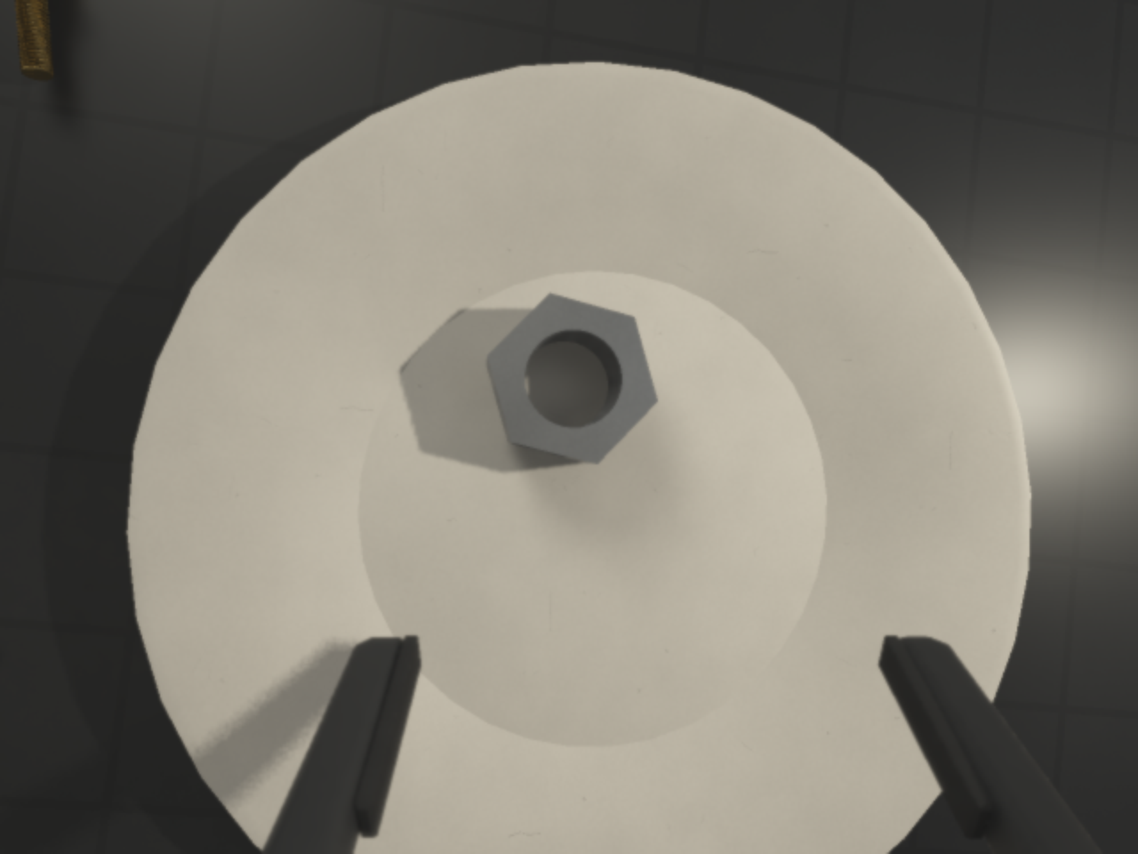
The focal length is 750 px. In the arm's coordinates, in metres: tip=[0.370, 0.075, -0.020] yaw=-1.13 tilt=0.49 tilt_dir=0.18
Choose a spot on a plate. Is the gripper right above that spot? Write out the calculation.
Plate: at (552, 580)
Where the gripper would land: (579, 570)
Offset right in the image ≈ -0.006 m
Offset up in the image ≈ -0.001 m
Image right, in the arm's axes = (cos(yaw), sin(yaw)) = (cos(-1.13), sin(-1.13)) = (0.427, -0.904)
Image up, in the arm's axes = (-sin(yaw), cos(yaw)) = (0.904, 0.427)
Move = offset right · image right + offset up · image up = -0.006 · (0.427, -0.904) + (-0.001) · (0.904, 0.427) = (-0.003, 0.005) m
Goal = tip + move = (0.370, 0.075) + (-0.003, 0.005) = (0.367, 0.080) m
Distance to move = √((-0.003)² + 0.005²) = 0.006 m
Lined up (within 0.02 m)? 0.006 < 0.02, so yes
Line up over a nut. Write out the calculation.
Nut: at (612, 354)
Where the gripper would land: (579, 570)
Offset right in the image ≈ 0.006 m
Offset up in the image ≈ 0.048 m
Image right, in the arm's axes = (cos(yaw), sin(yaw)) = (cos(-1.13), sin(-1.13)) = (0.427, -0.904)
Image up, in the arm's axes = (-sin(yaw), cos(yaw)) = (0.904, 0.427)
Move = offset right · image right + offset up · image up = 0.006 · (0.427, -0.904) + 0.048 · (0.904, 0.427) = (0.046, 0.015) m
Goal = tip + move = (0.370, 0.075) + (0.046, 0.015) = (0.416, 0.090) m
Distance to move = √(0.046² + 0.015²) = 0.048 m
Lined up before the move (within 0.02 m)? 0.048 ≥ 0.02, so no
